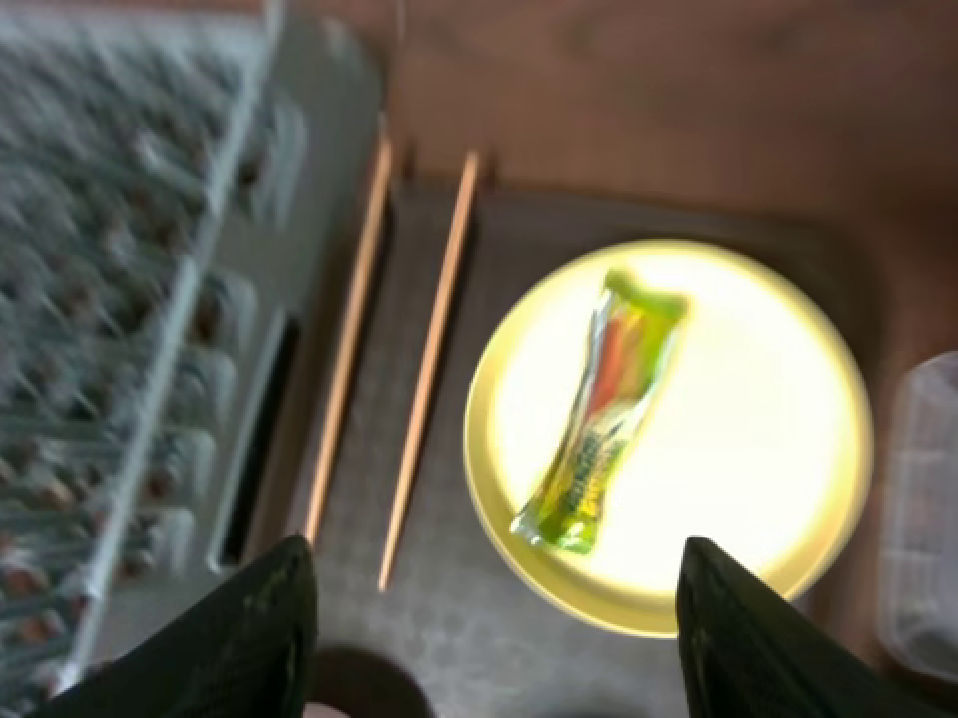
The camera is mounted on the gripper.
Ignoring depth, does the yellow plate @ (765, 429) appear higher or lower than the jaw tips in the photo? In the photo, the yellow plate @ (765, 429) appears higher than the jaw tips.
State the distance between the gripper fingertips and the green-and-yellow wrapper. The gap between the jaw tips and the green-and-yellow wrapper is about 239mm.
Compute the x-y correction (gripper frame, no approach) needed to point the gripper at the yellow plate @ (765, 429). To center the yellow plate @ (765, 429) on the tool axis, the gripper moves 130mm to the right and 88mm down.
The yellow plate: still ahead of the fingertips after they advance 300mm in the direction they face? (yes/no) no
